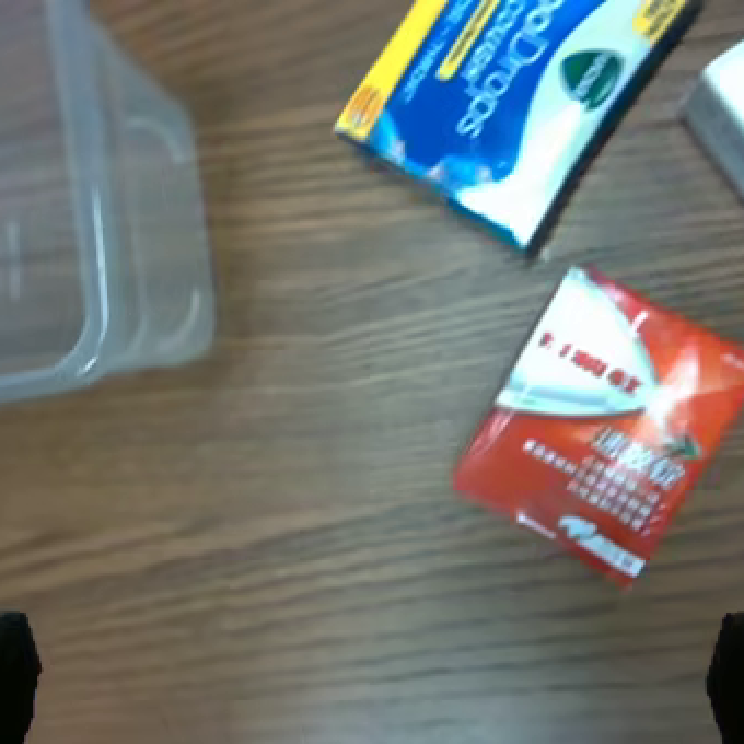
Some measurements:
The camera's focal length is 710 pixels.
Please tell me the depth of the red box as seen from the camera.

9.1 inches

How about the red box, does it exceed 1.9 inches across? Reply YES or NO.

YES

